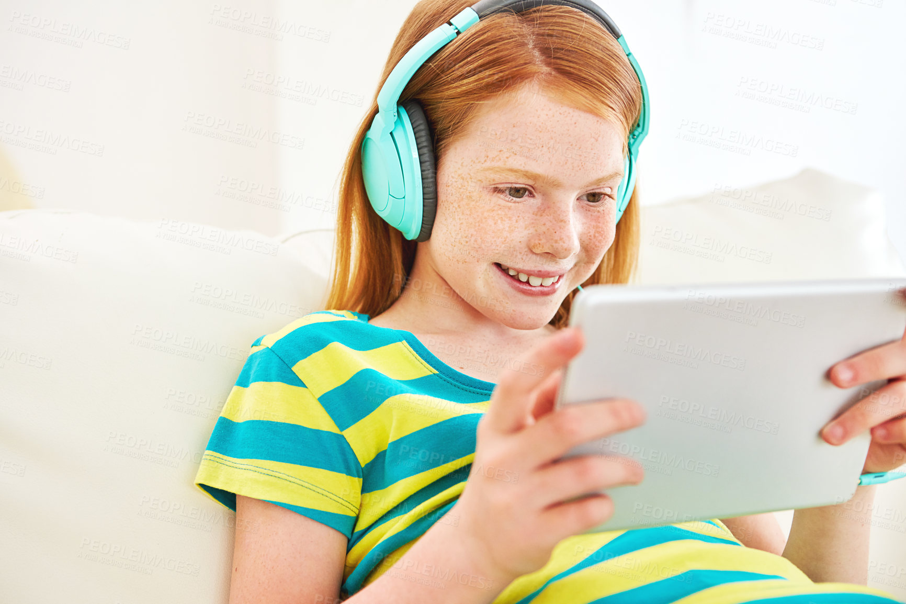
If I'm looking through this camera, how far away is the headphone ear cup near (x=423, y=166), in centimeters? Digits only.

65.8

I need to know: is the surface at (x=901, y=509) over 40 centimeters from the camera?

Yes

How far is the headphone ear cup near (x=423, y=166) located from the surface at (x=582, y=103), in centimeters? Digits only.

11.0

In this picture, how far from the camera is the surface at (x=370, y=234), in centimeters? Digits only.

75.8

